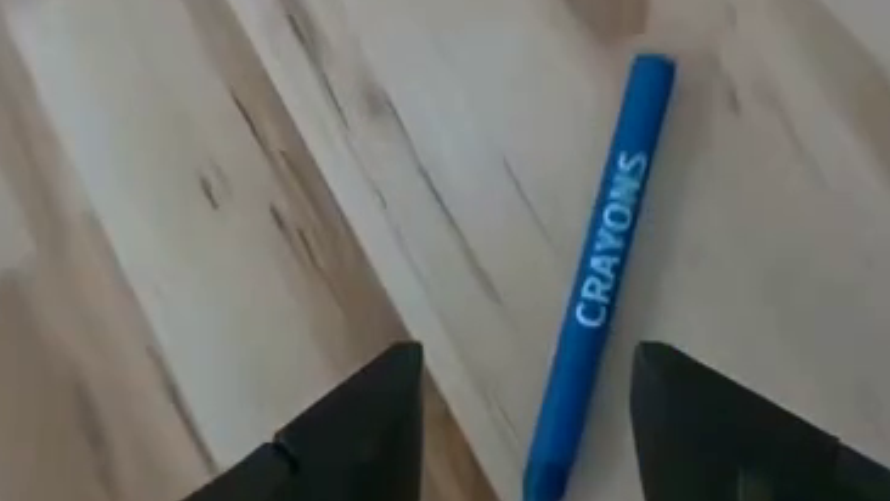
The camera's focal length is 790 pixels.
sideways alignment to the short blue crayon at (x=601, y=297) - right: 13 millimetres
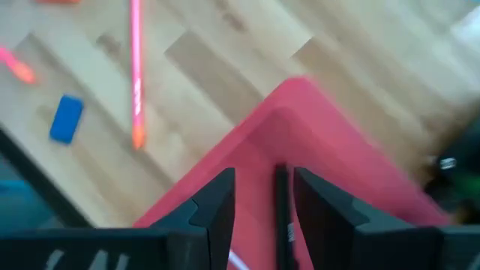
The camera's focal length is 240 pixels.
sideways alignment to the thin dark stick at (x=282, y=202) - right: 28 millimetres
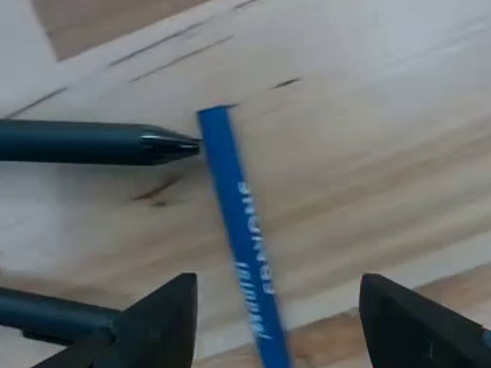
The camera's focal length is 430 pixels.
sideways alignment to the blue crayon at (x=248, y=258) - left: 10 millimetres
